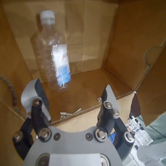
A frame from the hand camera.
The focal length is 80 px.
Estimate the depth separation of point (93, 28) relative to point (4, 17).
(1) 108 millimeters
(2) 166 millimeters
-> (1) 108 millimeters
Out of point (115, 84) and point (91, 4), which one is the farther away?
(1) point (91, 4)
(2) point (115, 84)
-> (2) point (115, 84)
Tell me the distance from the viewpoint to point (87, 38).
(1) 112 millimeters
(2) 232 millimeters
-> (2) 232 millimeters
please estimate depth for point (118, 32)
(1) 219 millimeters
(2) 113 millimeters
-> (1) 219 millimeters
Length of the straight line joining point (118, 32) and point (87, 38)?
(1) 290 millimeters
(2) 528 millimeters
(3) 88 millimeters
(4) 159 millimeters
-> (3) 88 millimeters
If I'm looking through this camera, how far away is point (106, 8)?
(1) 204 millimeters
(2) 102 millimeters
(3) 409 millimeters
-> (1) 204 millimeters
